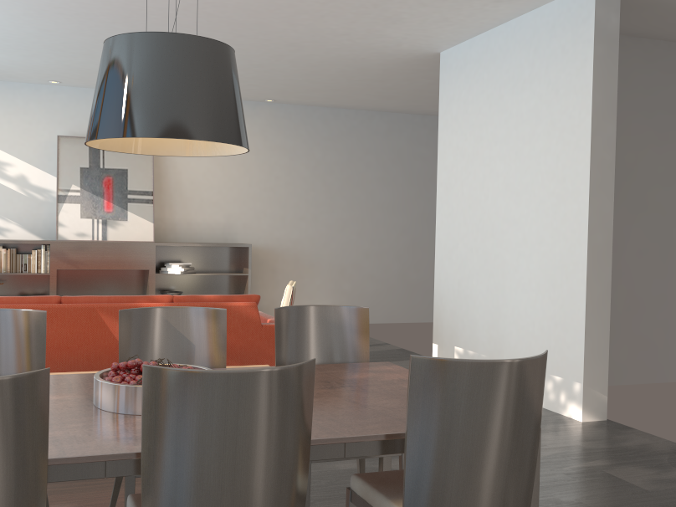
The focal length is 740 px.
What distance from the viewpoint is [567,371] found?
557 centimetres

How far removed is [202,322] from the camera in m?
3.36

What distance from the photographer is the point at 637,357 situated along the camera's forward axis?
6905 millimetres

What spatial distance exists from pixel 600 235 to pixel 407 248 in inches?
232

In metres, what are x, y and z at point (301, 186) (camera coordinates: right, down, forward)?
(-0.52, -0.96, 10.62)

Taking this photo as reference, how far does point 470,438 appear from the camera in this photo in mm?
2147

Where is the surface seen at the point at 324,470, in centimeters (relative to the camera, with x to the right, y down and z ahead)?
(-8, 121, 412)

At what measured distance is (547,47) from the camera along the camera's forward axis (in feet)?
19.2

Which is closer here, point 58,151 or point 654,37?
point 654,37

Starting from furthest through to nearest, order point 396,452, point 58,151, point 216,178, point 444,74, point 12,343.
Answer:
point 216,178 > point 58,151 > point 444,74 > point 12,343 > point 396,452

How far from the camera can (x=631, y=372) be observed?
22.6 feet

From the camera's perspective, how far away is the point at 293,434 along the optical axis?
6.49ft

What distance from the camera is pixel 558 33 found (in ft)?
18.8

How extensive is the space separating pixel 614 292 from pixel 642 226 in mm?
672

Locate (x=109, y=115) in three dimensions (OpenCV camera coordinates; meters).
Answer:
(-0.73, -0.44, 2.35)

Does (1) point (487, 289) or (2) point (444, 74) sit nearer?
(1) point (487, 289)

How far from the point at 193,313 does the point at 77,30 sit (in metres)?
4.48

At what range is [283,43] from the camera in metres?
7.14

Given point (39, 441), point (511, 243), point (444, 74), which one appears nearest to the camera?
point (39, 441)

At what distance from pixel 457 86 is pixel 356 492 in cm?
528

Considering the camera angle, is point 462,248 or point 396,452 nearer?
point 396,452

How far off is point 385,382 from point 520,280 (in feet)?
11.0

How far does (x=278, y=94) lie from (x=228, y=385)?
8341 mm
